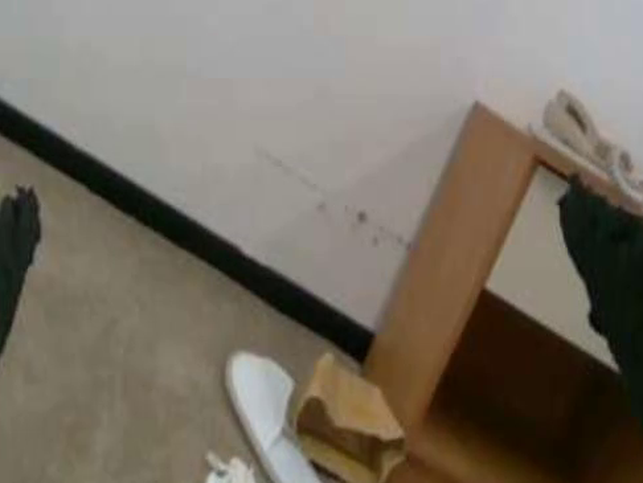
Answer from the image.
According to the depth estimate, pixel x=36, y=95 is 1.16 m from the camera.
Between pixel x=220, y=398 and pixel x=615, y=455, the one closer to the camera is pixel x=220, y=398.
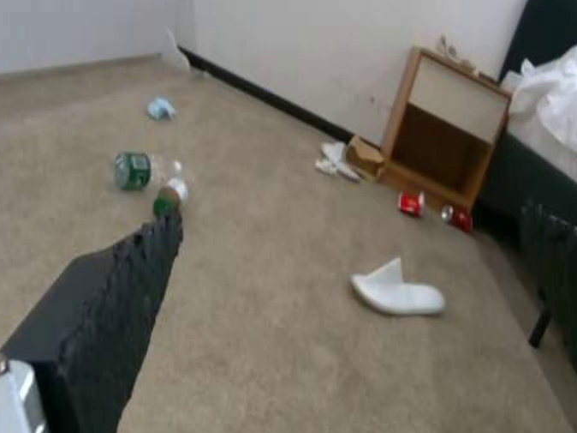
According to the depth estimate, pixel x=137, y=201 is 0.92 m from the camera.
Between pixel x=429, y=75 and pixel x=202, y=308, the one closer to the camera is pixel x=202, y=308.
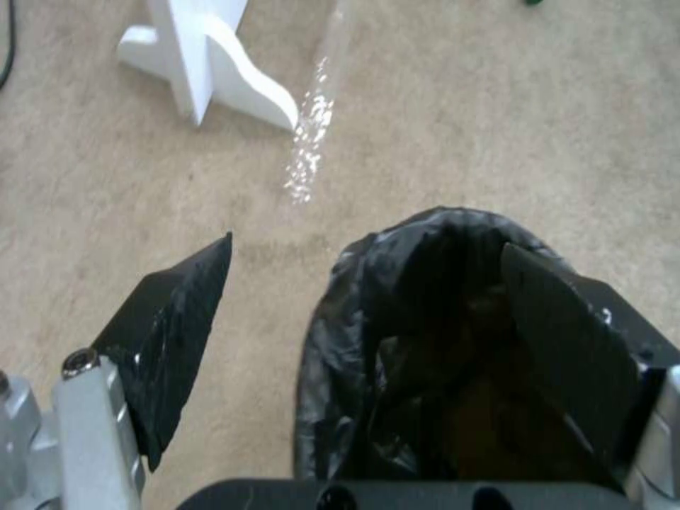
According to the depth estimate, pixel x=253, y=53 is 0.60 m from the camera.
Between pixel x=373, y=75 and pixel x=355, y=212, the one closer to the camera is pixel x=355, y=212.
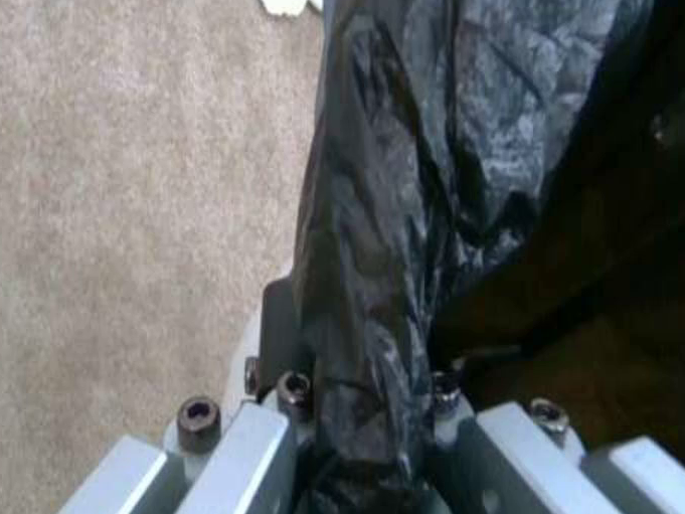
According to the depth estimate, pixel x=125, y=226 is 0.48 m from the camera.
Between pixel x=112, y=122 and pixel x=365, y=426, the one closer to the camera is pixel x=365, y=426.
